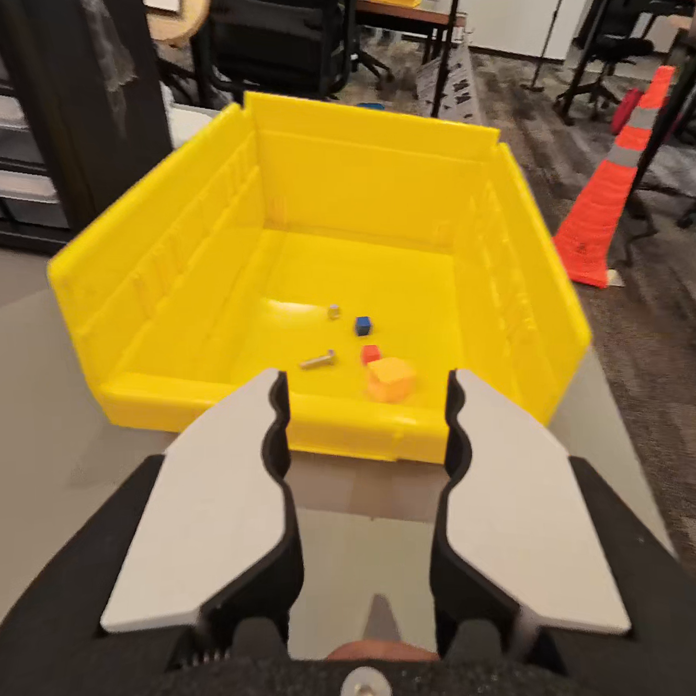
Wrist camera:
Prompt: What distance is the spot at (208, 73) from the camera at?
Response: 70.1 in

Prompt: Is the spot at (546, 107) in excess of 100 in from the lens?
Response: Yes

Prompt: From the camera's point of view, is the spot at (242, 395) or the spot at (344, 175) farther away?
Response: The spot at (344, 175)

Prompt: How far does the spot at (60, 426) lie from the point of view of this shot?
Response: 9.3 in

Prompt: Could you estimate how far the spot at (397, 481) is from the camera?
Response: 8.8 in

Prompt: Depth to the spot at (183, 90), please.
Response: 111.8 in

